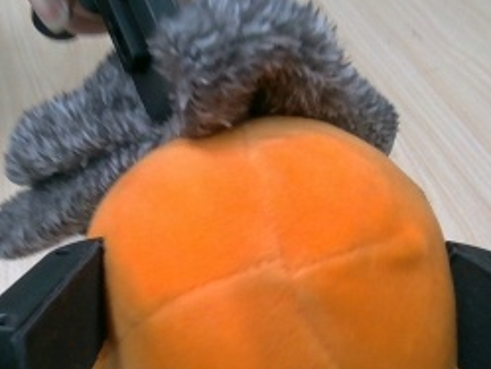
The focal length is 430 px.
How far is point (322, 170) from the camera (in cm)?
8.3
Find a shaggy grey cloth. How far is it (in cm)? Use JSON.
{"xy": [247, 54], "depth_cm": 10.0}
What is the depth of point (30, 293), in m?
0.07
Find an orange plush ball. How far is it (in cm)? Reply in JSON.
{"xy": [277, 364], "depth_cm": 7.0}
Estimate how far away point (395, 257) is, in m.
0.08
